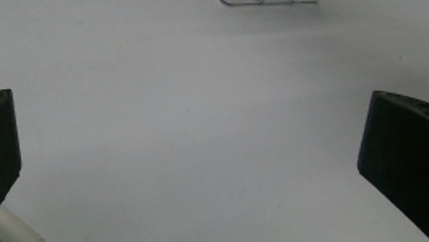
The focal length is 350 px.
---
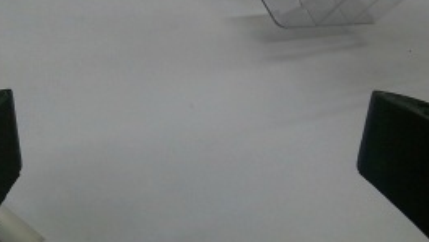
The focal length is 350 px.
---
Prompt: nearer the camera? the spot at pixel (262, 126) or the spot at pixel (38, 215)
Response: The nearer one is the spot at pixel (38, 215).

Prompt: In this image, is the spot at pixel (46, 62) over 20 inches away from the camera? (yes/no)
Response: no

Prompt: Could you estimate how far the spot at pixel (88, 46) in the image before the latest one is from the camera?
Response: Estimated at 9.4 inches.

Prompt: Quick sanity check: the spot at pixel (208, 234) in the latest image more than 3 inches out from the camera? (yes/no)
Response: yes

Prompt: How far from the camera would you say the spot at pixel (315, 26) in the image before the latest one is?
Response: It's 14.3 inches away.

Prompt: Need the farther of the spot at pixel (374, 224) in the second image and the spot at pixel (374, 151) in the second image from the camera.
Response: The spot at pixel (374, 224) in the second image, I'd say.

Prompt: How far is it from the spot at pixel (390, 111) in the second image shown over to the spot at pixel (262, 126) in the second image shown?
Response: Estimated: 6.0 inches.

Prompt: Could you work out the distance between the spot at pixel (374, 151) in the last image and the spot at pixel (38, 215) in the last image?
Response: About 5.7 inches.

